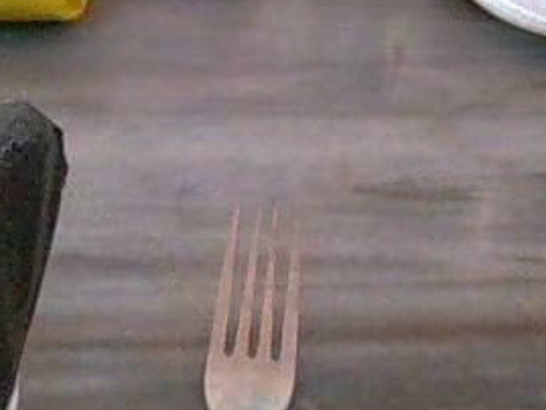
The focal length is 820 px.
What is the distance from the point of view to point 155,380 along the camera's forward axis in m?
0.208

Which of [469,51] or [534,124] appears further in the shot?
[469,51]

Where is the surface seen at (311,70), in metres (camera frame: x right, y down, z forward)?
(0.018, -0.063, 0.379)

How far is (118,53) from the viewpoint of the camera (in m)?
0.377

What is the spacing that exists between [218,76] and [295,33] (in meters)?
0.068

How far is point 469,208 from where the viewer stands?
11.38 inches

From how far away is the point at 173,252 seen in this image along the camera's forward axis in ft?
0.830

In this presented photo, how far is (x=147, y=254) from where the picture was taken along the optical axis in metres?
0.251

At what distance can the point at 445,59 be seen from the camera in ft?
1.310

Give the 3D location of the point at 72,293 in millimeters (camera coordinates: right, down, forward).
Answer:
(-56, 24, 232)

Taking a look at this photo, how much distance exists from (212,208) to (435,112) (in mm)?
123

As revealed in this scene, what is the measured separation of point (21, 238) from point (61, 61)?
293 mm

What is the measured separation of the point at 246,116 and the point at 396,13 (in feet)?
0.514

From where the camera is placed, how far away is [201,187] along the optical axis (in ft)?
0.937

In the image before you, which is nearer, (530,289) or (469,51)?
(530,289)

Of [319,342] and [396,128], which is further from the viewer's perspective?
[396,128]

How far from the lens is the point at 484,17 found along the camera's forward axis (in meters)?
0.453
